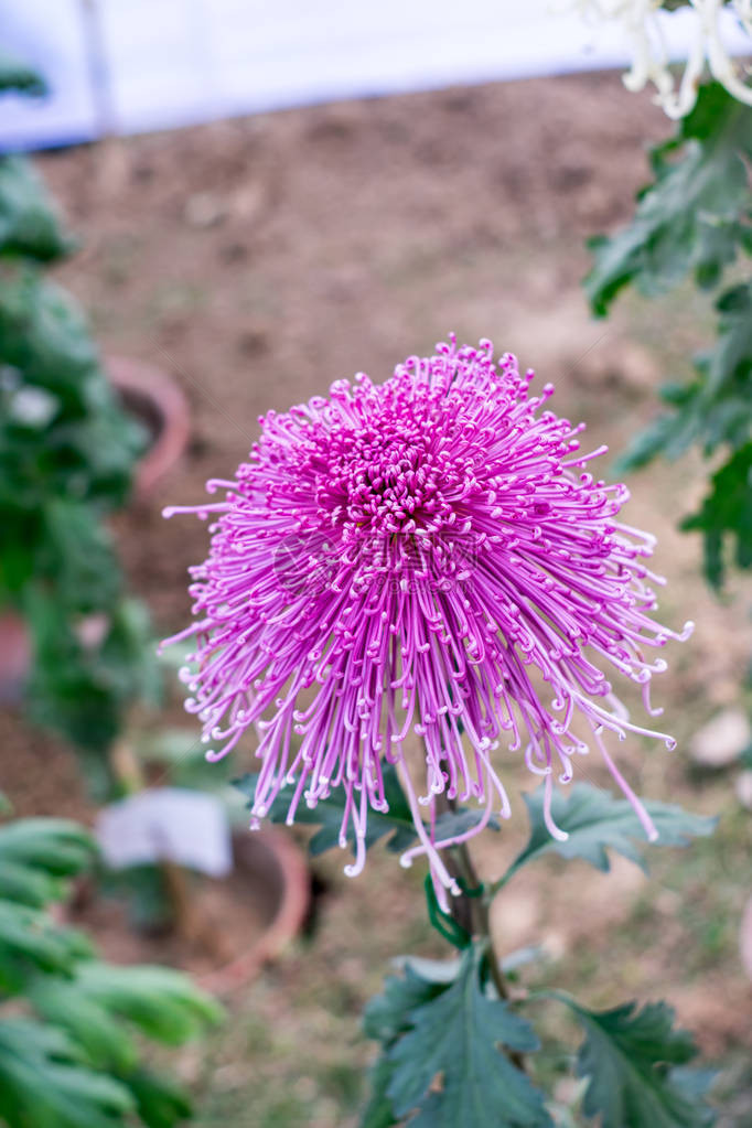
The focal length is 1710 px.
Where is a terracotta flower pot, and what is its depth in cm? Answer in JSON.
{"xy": [269, 899], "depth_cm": 120.7}
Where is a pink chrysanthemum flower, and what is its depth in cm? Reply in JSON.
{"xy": [421, 594], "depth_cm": 51.1}
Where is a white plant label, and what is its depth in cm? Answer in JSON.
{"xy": [165, 830], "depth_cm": 92.2}
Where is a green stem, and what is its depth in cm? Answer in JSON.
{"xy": [474, 911], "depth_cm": 59.6}
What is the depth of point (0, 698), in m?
1.419
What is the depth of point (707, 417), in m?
0.714
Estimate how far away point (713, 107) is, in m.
0.625
